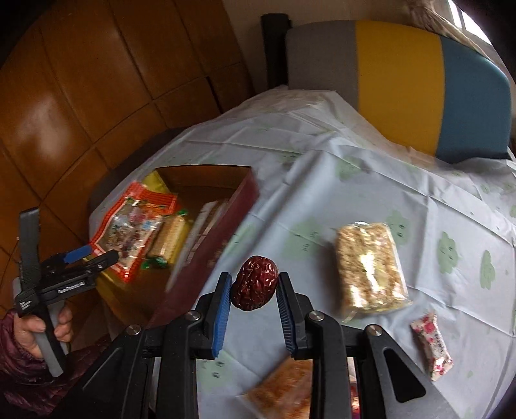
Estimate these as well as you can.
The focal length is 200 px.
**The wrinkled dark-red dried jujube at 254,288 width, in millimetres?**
Something like 23 mm.

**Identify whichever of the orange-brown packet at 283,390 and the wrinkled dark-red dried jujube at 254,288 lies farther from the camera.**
The orange-brown packet, by depth.

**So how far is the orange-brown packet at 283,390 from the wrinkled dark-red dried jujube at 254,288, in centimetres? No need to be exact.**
It comes to 11 cm.

